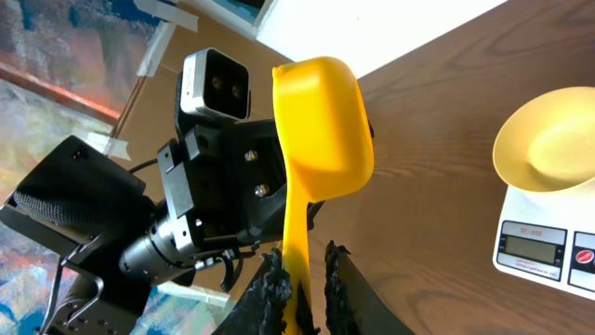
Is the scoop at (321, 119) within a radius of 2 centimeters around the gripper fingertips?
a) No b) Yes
a) No
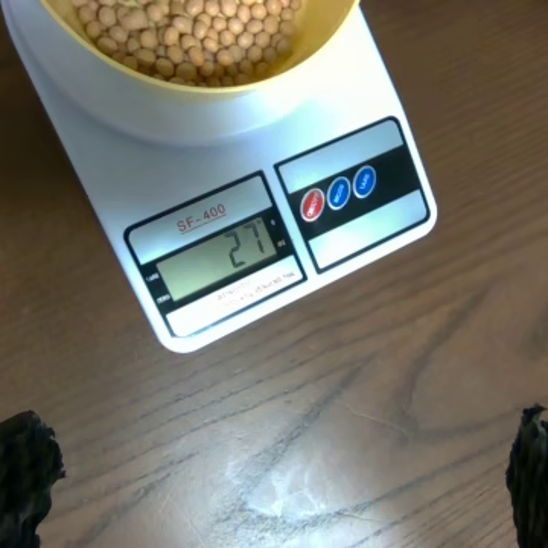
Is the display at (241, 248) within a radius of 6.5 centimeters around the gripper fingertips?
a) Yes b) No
b) No
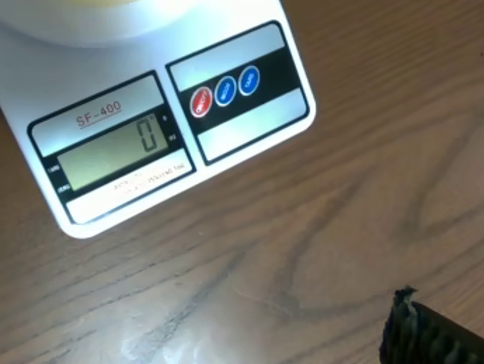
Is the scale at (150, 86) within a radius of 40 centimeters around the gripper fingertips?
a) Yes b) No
a) Yes
